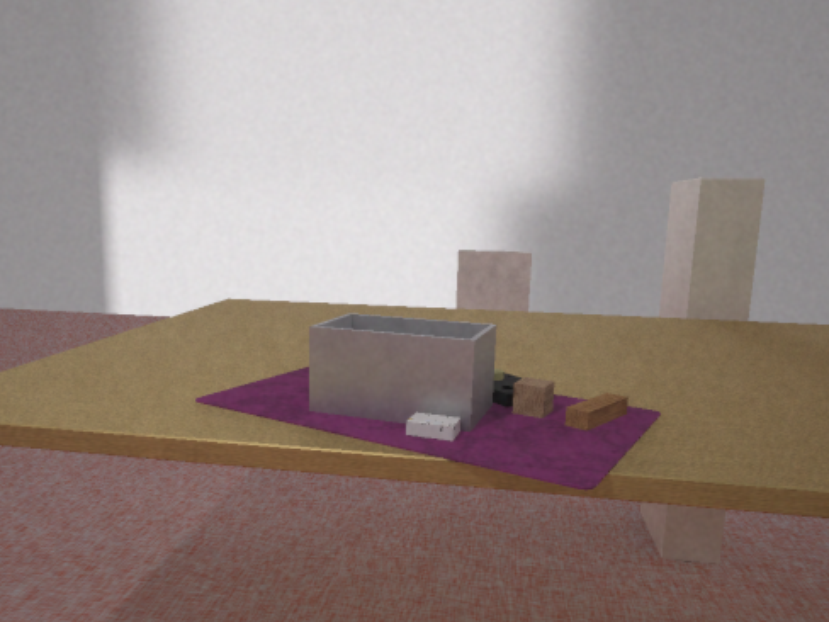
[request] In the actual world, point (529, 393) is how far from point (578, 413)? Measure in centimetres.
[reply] 7
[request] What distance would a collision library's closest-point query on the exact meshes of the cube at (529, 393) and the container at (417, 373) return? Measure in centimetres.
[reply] 3
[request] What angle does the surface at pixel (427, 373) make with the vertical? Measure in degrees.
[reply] 0
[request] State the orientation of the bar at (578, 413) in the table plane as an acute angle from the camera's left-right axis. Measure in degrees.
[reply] 49
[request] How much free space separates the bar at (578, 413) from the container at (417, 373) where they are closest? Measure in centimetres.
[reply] 9
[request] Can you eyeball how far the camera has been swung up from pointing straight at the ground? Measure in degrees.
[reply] 82
